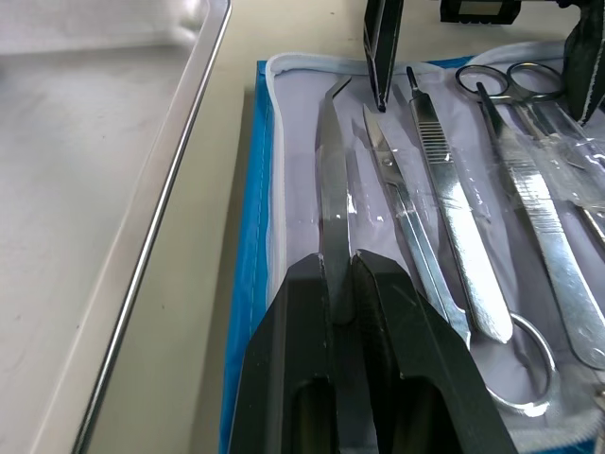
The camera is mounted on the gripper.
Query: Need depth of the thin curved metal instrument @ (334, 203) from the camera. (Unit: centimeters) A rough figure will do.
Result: 12cm.
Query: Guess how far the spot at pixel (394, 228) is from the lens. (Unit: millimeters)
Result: The spot at pixel (394, 228) sits about 110mm away.
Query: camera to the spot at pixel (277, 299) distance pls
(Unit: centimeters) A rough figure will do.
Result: That's 7cm.
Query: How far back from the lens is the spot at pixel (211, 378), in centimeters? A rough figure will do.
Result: I'd estimate 10cm.
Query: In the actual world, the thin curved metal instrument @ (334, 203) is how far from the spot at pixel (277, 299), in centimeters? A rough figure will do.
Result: Estimated: 5cm.
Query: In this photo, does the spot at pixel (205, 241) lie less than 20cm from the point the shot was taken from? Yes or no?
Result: Yes
